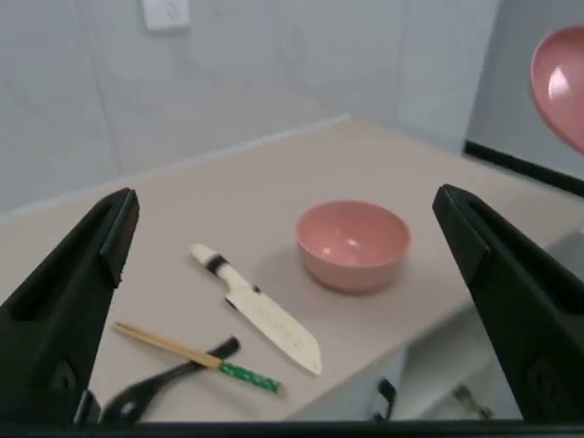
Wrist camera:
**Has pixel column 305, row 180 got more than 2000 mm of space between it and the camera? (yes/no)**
No

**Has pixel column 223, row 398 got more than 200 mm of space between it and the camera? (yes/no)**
Yes

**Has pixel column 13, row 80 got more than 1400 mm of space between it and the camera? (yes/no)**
No

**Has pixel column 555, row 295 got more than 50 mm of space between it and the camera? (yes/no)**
Yes

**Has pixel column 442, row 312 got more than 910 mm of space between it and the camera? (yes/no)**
No

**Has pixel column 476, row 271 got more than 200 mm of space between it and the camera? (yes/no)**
No

